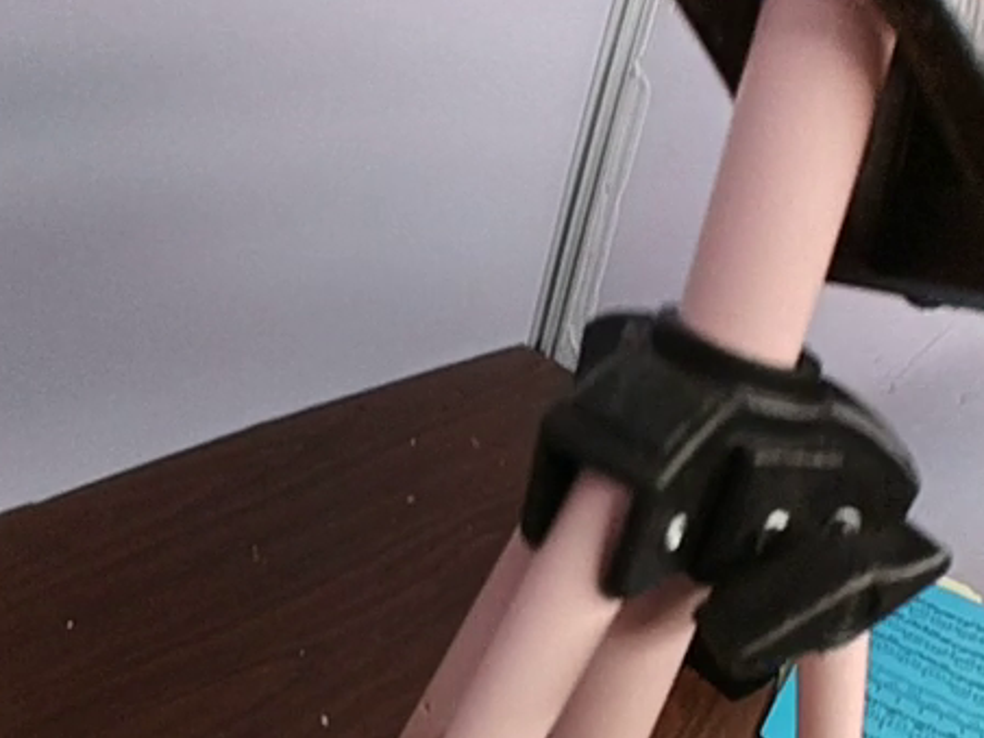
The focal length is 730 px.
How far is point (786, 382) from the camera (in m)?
0.092
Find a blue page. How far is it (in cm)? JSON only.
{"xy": [948, 656], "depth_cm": 55.6}
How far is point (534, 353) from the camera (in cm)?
87.2
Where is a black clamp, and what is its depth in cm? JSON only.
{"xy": [773, 490], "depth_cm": 8.9}
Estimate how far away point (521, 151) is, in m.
0.726
